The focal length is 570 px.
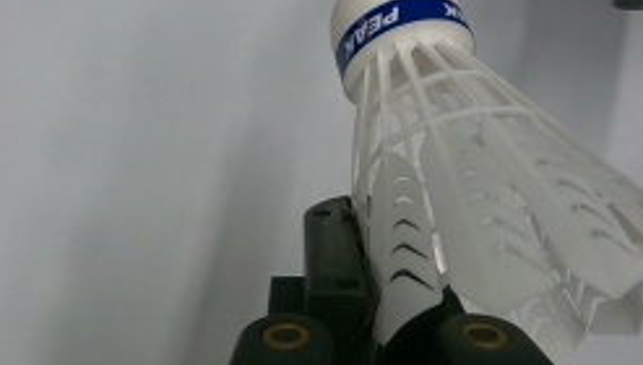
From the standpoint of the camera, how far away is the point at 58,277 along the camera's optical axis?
0.204 m

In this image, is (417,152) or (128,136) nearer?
(417,152)

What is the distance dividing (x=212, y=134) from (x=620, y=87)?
0.164m

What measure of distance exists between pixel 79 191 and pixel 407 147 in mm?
163

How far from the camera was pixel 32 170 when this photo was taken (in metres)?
0.215

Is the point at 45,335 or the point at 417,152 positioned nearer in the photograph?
the point at 417,152

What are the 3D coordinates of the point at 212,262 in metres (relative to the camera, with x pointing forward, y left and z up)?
(0.207, 0.041, -0.030)

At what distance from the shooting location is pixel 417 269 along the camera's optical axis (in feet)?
0.280

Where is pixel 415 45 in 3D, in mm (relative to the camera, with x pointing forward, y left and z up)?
(92, -15, 21)

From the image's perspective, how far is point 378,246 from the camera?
9.0 centimetres

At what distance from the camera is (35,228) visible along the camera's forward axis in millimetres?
209

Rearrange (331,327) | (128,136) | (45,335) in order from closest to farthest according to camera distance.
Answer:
1. (331,327)
2. (45,335)
3. (128,136)

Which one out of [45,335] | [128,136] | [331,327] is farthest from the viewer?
[128,136]

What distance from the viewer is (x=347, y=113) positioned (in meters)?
0.226

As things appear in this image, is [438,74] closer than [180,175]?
Yes

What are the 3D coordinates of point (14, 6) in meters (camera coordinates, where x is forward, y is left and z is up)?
(0.234, 0.127, 0.073)

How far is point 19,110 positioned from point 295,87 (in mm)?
110

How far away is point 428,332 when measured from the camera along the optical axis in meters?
0.081

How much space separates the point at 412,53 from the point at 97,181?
6.28 inches

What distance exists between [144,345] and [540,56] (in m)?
0.191

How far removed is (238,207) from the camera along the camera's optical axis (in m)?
0.214

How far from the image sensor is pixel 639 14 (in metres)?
0.242

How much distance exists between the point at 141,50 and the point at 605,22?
18.9 cm
